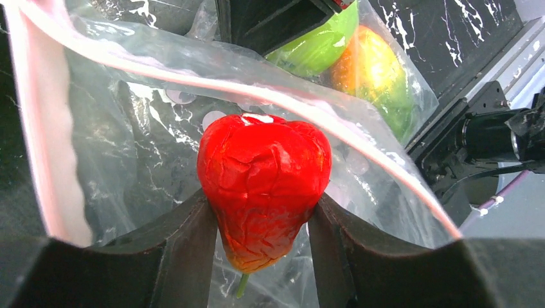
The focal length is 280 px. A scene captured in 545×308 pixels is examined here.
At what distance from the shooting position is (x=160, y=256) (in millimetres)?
62

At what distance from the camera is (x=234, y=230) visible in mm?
119

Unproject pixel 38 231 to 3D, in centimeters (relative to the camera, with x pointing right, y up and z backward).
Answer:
(-15.2, -5.0, -18.2)

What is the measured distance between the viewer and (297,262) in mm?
265

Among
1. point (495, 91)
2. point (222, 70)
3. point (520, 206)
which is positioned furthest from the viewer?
point (520, 206)

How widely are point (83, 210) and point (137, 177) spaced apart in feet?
0.136

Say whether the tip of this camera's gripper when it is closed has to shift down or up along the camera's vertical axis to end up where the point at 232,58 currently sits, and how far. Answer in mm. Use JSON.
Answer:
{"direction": "up", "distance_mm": 83}

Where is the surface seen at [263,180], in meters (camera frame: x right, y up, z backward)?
(-0.001, -0.009, -0.104)

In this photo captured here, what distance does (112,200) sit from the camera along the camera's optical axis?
7.86 inches

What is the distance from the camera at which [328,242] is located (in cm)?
9.1

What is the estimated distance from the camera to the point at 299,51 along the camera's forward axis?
0.635ft

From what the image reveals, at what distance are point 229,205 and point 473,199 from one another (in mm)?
398

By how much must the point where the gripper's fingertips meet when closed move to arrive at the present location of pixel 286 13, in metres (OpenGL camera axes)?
(0.014, 0.102, -0.014)

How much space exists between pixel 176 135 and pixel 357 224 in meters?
0.168

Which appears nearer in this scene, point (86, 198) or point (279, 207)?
point (279, 207)

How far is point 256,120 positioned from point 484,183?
1.363 feet

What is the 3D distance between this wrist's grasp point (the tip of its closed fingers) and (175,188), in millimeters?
98

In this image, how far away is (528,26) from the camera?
450mm

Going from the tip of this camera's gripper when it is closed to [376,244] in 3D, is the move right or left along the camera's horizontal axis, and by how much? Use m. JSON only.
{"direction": "right", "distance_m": 0.030}

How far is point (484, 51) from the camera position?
0.398m

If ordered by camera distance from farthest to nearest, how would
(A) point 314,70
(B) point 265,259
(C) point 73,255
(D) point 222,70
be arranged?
(A) point 314,70 → (D) point 222,70 → (B) point 265,259 → (C) point 73,255

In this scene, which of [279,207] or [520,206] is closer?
[279,207]

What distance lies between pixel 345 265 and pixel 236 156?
53mm

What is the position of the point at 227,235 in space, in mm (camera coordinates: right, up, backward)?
(-18, -35, -125)

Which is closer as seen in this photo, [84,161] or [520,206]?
[84,161]

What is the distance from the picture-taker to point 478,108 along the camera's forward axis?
1.232 feet

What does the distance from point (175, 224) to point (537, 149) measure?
355mm
